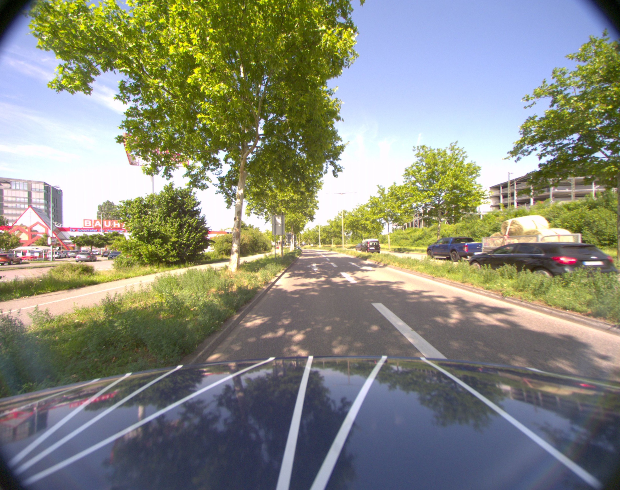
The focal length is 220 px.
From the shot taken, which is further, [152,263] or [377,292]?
[152,263]

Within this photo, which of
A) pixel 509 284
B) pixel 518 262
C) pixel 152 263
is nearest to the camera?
pixel 509 284

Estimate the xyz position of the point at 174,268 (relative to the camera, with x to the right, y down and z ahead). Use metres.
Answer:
(-9.50, 1.49, 15.19)

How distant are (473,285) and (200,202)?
19.6 meters

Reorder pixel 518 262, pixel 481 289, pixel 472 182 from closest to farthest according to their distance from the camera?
1. pixel 481 289
2. pixel 518 262
3. pixel 472 182

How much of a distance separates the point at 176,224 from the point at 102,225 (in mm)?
90029

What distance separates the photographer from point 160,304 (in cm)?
549

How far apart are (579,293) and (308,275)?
8888 millimetres

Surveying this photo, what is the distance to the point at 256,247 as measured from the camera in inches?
1664

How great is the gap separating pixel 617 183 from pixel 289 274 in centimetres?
1631

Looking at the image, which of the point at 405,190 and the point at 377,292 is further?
the point at 405,190

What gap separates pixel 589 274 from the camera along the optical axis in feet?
16.5

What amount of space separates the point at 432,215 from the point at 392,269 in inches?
778

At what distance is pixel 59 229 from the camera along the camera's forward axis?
7266 centimetres

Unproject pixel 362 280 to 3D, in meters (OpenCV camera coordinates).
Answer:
(2.22, 1.44, 9.47)

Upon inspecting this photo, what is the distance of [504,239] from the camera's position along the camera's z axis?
11.4 metres

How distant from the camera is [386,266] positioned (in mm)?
13269

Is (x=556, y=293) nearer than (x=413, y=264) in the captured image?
Yes

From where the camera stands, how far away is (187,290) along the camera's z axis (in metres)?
6.82

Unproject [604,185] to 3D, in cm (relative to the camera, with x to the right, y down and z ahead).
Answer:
(1726, -366, 1282)

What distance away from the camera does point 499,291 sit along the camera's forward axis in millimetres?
5309

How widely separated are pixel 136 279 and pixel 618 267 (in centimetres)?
1775

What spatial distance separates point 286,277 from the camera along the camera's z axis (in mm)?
10759
